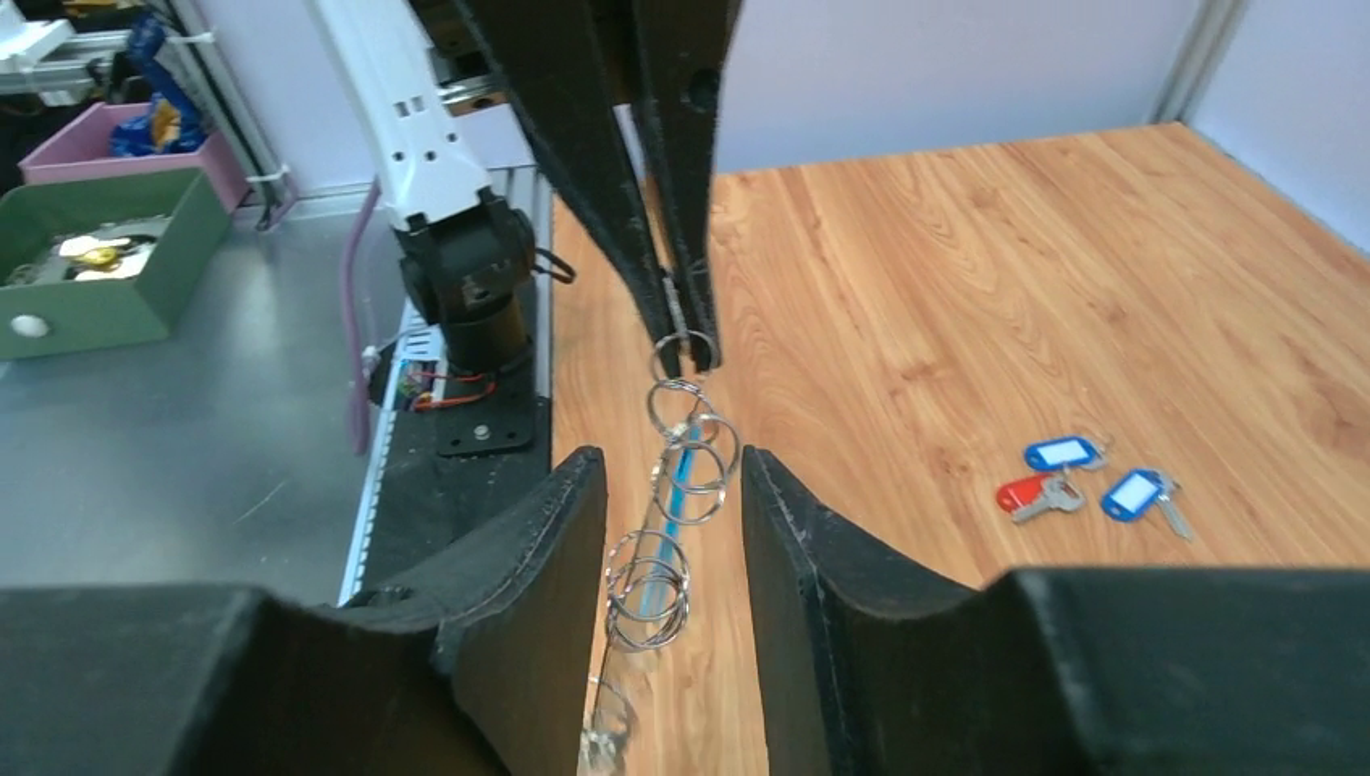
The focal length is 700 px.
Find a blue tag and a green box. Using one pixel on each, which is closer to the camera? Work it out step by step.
Blue tag: pixel (1068, 451), depth ≈ 46.8 cm
Green box: pixel (102, 314), depth ≈ 57.4 cm
Depths: 46.8 < 57.4
Answer: blue tag
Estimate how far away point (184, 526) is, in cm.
46.9
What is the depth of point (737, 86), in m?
0.731
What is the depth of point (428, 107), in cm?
41.5
